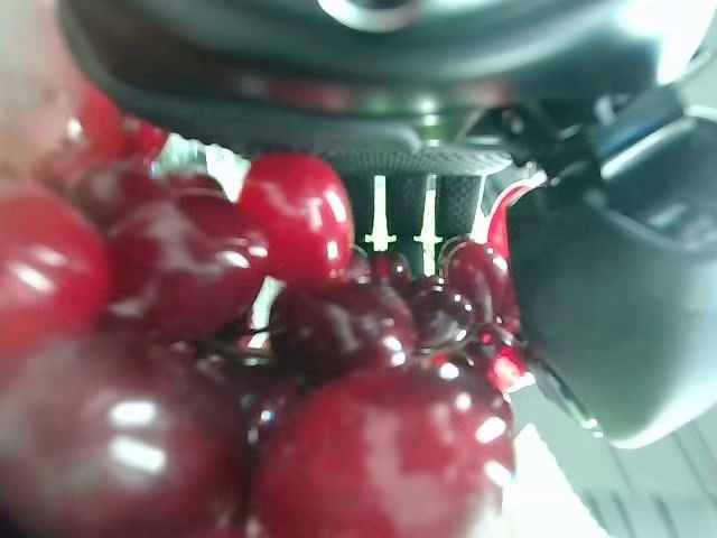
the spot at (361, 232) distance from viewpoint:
0.13 meters.
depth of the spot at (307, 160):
0.08 meters.
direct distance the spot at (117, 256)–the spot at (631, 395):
0.11 meters.
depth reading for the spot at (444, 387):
0.07 meters.
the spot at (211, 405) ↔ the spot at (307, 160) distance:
0.05 meters.
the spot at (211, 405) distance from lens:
0.06 meters.
